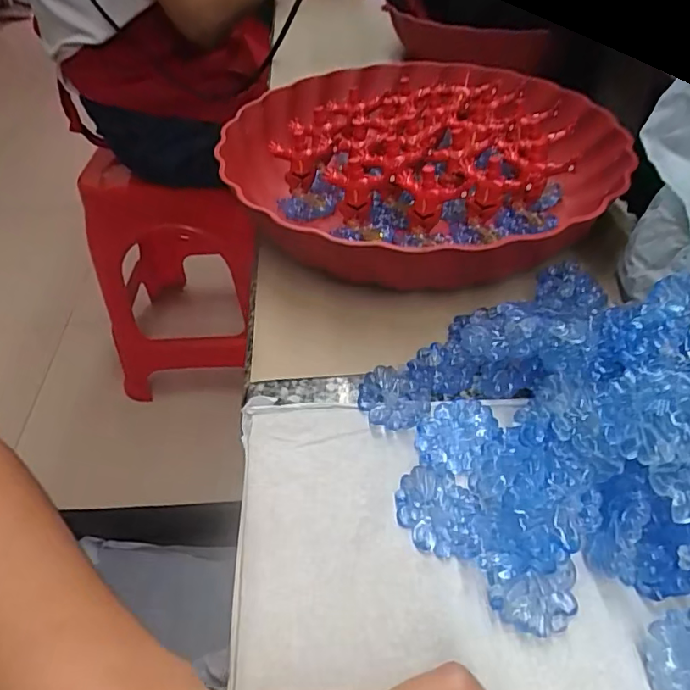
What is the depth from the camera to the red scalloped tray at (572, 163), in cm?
35.4
